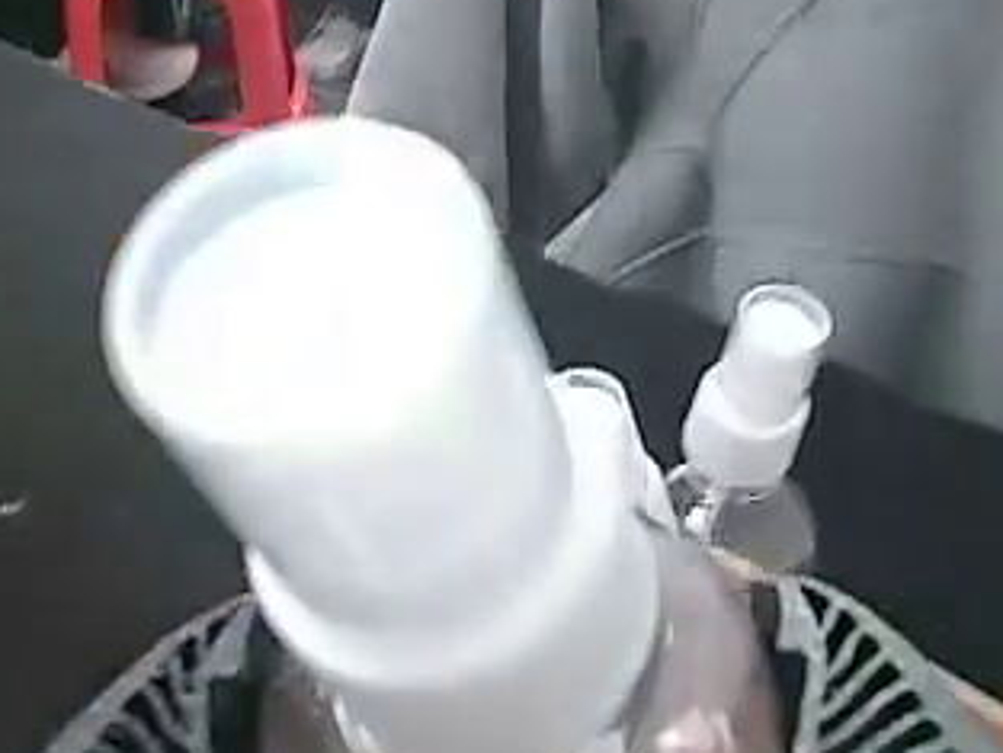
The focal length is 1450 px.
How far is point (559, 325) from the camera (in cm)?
54.0
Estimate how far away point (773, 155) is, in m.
0.70
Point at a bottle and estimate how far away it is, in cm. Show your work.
Location: (735, 498)
Edges: (685, 425), (803, 433)
Apparent size = √((803 - 685)² + (433 - 425)²) = 118 px
True size ≈ 2.5 cm
Distance from the camera = focal length · true size / apparent size = 1450 · 2.5 / 118 = 30.7 cm
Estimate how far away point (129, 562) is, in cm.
43.0
